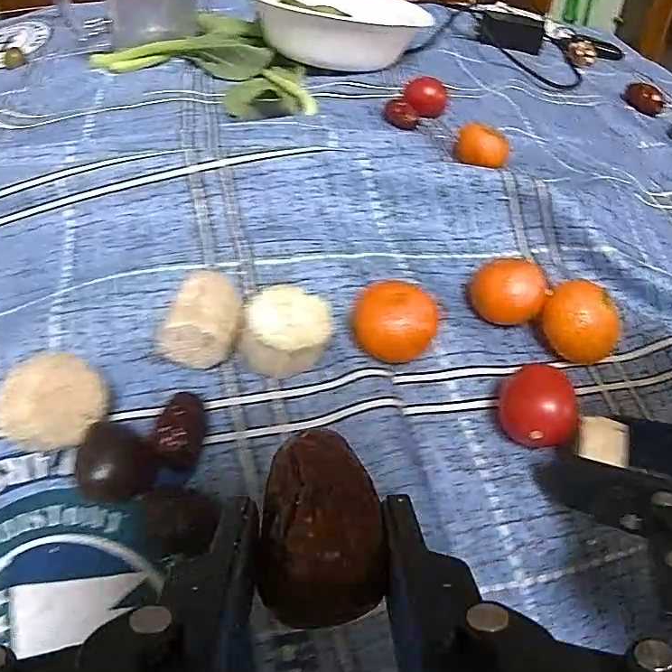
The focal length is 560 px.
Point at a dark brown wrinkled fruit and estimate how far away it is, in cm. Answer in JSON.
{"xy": [322, 571], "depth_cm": 10.0}
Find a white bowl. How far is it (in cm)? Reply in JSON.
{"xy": [368, 41], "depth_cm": 35.7}
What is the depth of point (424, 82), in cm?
34.8
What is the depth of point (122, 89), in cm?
36.9
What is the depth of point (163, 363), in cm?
21.0
